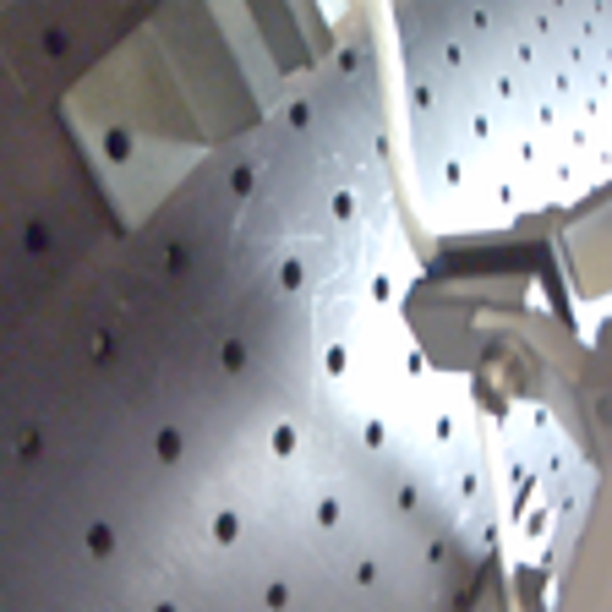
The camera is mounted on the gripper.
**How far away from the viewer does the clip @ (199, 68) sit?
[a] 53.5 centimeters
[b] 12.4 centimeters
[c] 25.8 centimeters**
b

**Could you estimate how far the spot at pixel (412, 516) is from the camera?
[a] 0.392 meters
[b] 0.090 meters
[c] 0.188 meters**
c

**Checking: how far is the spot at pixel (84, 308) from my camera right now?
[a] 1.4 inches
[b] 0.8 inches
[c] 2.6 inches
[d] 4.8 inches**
d

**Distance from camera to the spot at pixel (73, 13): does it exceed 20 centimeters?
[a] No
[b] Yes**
a

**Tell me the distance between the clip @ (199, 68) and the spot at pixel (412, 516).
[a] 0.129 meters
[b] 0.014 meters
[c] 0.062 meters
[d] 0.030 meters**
a

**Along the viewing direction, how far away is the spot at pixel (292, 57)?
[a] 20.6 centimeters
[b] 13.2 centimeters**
b

